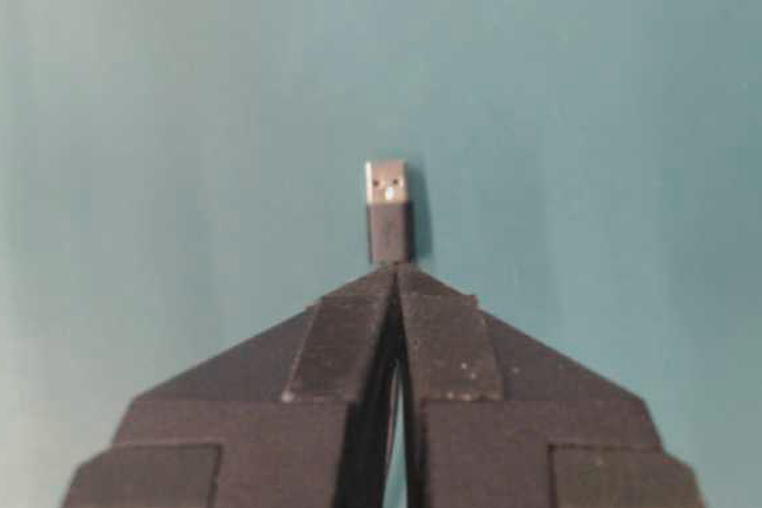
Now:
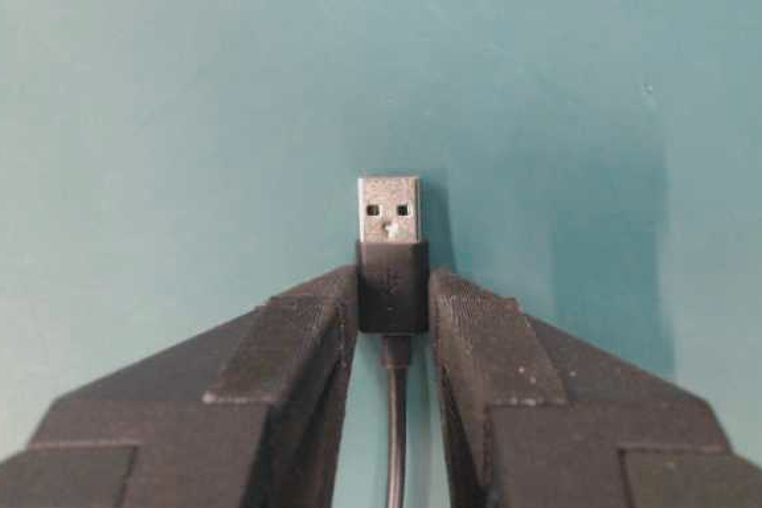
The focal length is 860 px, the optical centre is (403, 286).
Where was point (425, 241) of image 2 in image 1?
[411, 203]
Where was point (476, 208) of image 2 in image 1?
[442, 188]
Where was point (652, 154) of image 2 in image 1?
[548, 151]
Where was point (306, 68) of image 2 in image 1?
[338, 108]
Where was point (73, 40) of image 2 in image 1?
[200, 97]
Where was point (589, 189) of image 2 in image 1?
[511, 174]
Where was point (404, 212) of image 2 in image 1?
[396, 183]
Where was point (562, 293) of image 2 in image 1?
[498, 240]
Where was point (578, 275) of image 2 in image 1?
[508, 228]
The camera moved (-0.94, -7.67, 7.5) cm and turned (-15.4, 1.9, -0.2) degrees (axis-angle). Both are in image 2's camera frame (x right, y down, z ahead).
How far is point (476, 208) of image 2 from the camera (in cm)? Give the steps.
In image 1: (442, 188)
Lens distortion: small
Corrected for the turn = (442, 188) rotated by (15.4, -1.9, 0.2) degrees = (416, -59)
Shift in y = -59 - 208 = -267 px
Pixels from centre = -59 - 286 = -345 px
Depth = (focal length × move down - pixels from centre × move ahead) / shift = (860 × (-7.67) - (-345) × 7.5) / (-267) = (-6596.2 - (-2587.5)) / (-267) = -4008.7 / (-267) = 15.0 cm
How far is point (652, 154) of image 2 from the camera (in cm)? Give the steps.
In image 1: (548, 151)
Lens distortion: small
Corrected for the turn = (548, 151) rotated by (15.4, -1.9, 0.2) degrees = (530, -101)
Shift in y = -101 - 154 = -255 px
Pixels from centre = -101 - 286 = -387 px
Depth = (focal length × move down - pixels from centre × move ahead) / shift = (860 × (-7.67) - (-387) × 7.5) / (-255) = (-6596.2 - (-2902.5)) / (-255) = -3693.7 / (-255) = 14.5 cm
